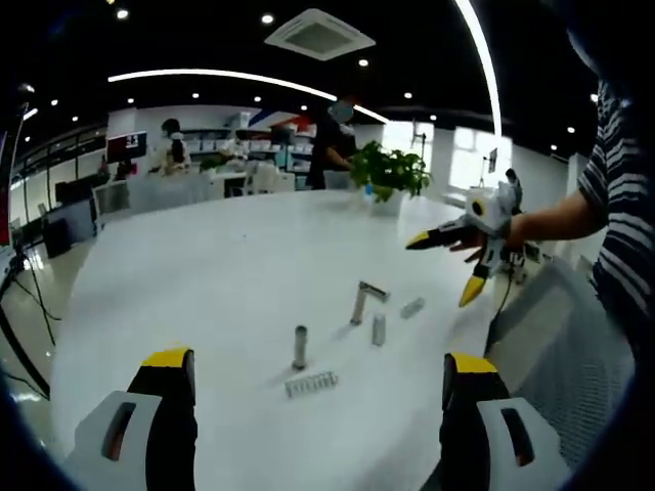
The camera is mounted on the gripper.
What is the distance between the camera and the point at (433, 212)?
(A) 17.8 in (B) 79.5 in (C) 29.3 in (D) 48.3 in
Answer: (D)
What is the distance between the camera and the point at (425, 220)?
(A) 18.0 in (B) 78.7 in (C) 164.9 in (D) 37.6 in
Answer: (D)
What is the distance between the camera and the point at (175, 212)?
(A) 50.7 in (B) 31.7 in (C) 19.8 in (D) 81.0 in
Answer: (B)
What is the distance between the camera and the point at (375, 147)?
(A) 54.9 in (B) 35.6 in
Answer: (B)
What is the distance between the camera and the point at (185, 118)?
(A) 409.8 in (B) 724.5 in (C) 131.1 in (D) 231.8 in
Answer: (C)
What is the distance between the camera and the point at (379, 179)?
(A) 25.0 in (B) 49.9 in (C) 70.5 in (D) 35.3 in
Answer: (D)
